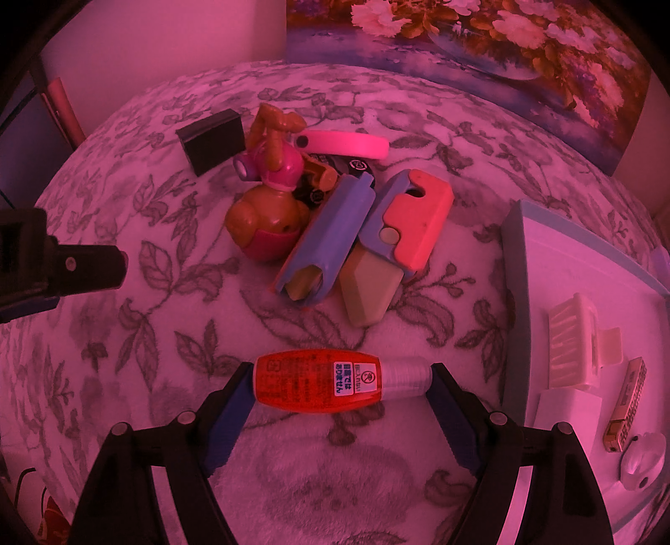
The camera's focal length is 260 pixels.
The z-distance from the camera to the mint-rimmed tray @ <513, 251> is 12.4 centimetres.
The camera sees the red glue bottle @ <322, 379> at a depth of 9.4 centimetres.
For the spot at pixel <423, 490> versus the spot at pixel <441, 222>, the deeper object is the spot at pixel <441, 222>.
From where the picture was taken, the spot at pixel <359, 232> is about 12.6 centimetres away.
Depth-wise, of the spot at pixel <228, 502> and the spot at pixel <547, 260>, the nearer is the spot at pixel <228, 502>.
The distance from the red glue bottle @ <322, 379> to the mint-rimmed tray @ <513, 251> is 12.6 centimetres.
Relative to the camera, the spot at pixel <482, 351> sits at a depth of 11.9 centimetres.
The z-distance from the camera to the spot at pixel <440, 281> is 13.4 centimetres.
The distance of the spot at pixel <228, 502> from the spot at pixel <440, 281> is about 16.3 centimetres.
